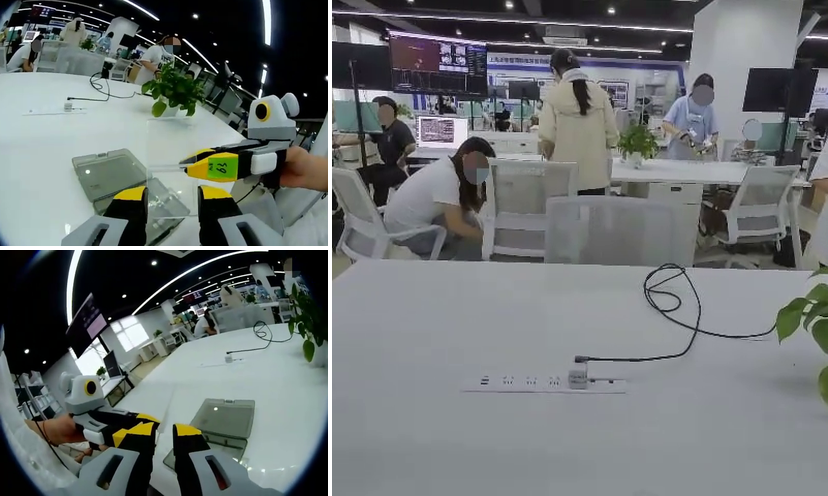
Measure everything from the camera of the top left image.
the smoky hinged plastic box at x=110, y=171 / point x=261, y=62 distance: 476 centimeters
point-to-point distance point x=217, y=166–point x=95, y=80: 103 centimeters
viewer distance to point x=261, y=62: 301 centimeters
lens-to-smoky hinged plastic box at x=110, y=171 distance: 27 centimeters
